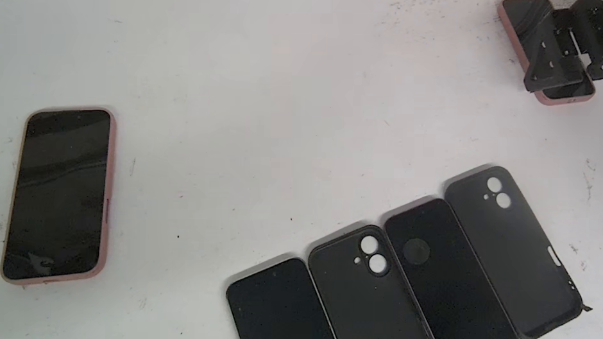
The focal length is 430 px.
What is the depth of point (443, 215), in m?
0.414
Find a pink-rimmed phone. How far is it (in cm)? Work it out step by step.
Position in the image: (55, 248)
Opposite edges: (52, 281), (67, 108)
Size in the image = √((67 - 52)² + (281 - 108)²) = 174 px
True size ≈ 15.0 cm
Depth = focal length × true size / size in the image = 430 × 15.0 / 174 = 37.1 cm
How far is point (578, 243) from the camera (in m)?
0.430
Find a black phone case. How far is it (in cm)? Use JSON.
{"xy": [539, 296], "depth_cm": 39.6}
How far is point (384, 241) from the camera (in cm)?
39.6
